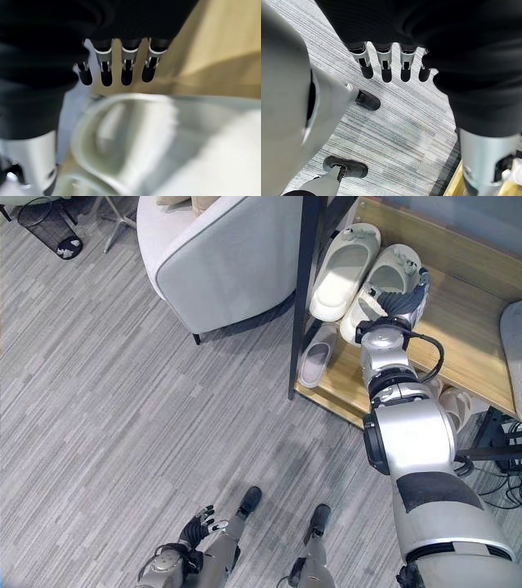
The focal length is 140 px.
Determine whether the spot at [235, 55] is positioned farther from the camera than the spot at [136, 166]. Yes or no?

yes

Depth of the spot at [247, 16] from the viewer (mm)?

around 177 mm

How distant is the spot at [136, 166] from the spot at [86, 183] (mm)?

around 51 mm

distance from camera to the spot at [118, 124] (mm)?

around 130 mm

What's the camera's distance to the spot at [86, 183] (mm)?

around 125 mm

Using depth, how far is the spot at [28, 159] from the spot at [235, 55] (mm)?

around 215 mm

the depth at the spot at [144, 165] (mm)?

around 122 mm

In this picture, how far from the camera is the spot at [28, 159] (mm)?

around 64 mm

